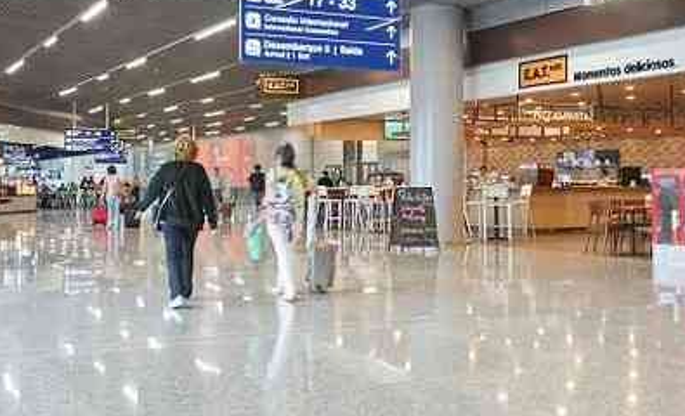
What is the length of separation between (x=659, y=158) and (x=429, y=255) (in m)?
9.09

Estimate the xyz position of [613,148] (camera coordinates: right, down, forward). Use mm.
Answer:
(6205, -1368, 21097)

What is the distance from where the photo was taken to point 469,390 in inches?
189

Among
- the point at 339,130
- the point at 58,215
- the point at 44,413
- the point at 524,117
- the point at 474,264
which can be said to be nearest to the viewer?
the point at 44,413

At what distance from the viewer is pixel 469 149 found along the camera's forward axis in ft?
69.5

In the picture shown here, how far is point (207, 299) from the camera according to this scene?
340 inches

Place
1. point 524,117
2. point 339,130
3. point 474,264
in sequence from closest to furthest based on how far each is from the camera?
point 474,264
point 524,117
point 339,130

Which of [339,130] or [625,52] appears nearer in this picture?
[625,52]

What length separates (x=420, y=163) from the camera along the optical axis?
51.1 feet

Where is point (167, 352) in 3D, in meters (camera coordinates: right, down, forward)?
(-1.08, 0.89, 5.94)

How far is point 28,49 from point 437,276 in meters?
13.1

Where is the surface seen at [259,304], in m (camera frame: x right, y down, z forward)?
(-0.72, 0.83, 8.24)

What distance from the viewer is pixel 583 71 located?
14.0 meters

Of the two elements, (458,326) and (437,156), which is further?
(437,156)

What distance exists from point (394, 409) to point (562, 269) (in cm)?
720

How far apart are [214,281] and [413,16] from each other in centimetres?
754

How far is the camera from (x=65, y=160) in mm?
46873

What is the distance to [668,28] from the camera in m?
12.4

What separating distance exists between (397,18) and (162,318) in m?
4.38

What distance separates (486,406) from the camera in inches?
175

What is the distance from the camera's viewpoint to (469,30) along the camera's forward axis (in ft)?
53.0

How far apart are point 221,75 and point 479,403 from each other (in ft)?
68.4
